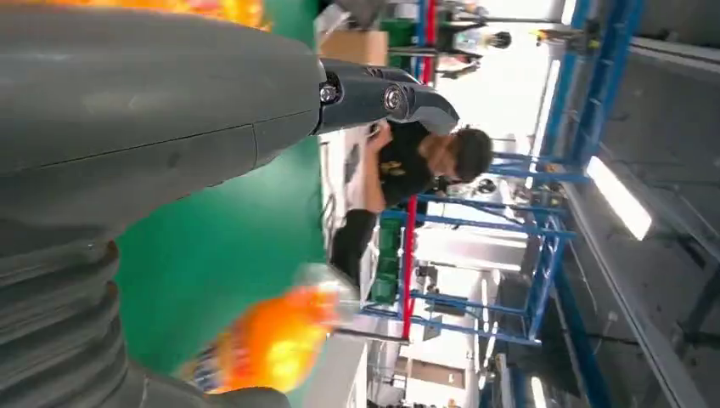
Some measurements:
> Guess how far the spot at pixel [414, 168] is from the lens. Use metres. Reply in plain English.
The estimated depth of the spot at pixel [414, 168] from the camera is 1.29 metres.
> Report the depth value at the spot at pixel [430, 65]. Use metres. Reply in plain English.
Measured from the camera, the spot at pixel [430, 65] is 2.08 metres away.
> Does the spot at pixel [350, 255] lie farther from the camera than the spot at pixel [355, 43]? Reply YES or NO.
YES.
